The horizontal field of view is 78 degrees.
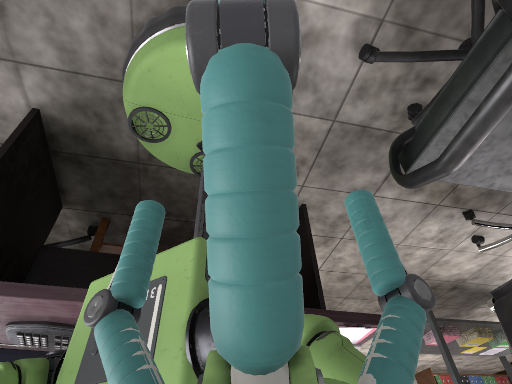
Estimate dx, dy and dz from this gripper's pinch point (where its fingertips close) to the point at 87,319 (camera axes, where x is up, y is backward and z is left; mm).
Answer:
(-61, 18, 60)

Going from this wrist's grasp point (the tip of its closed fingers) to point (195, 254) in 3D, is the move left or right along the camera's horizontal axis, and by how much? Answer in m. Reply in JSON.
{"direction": "left", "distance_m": 0.091}

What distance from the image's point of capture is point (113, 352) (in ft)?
0.324

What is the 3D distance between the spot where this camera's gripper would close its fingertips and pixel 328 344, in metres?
0.266

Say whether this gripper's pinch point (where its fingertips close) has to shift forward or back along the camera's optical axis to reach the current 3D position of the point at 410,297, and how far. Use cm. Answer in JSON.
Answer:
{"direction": "back", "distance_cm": 1.9}

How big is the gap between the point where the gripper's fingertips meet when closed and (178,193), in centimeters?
152.9

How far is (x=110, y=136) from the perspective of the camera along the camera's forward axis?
133.6 centimetres

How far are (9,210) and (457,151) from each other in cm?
140.1

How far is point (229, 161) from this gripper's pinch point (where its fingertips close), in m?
0.091

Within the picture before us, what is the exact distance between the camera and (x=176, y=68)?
0.888m

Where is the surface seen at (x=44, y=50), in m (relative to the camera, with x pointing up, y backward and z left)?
(0.481, -1.069, 0.719)

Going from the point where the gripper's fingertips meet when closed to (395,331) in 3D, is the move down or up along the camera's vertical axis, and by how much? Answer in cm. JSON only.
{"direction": "down", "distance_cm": 6.0}

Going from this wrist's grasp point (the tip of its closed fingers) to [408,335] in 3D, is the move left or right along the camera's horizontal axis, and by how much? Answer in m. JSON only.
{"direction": "right", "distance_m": 0.050}

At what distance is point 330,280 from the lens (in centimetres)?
236.2

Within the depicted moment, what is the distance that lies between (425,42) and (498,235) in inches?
60.47

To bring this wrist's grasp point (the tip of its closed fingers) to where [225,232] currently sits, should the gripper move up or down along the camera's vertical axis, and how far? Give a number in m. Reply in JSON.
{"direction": "down", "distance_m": 0.020}

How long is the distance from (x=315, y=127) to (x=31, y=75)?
1.091 metres

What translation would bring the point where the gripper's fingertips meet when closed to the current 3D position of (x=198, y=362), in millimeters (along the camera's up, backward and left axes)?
(-226, -257, 70)

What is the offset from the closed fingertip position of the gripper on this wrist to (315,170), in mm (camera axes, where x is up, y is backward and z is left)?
(89, -1394, -290)

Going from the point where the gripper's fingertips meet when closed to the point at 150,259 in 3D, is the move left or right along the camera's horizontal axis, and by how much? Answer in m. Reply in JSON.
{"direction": "left", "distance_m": 0.042}
